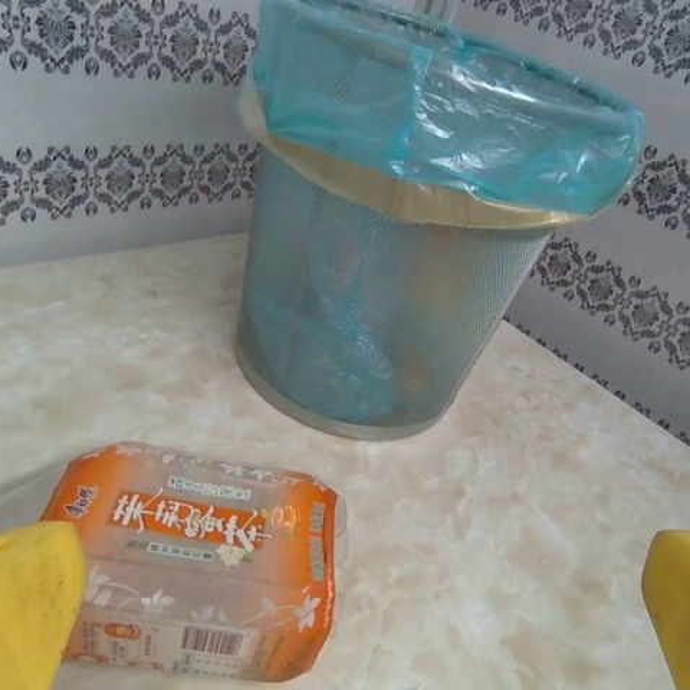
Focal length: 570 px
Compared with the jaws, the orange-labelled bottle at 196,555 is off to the left.
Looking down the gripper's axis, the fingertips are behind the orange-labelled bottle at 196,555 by 4.8 inches.
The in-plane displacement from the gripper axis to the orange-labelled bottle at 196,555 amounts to 3.0 inches to the left and 5.0 inches down.
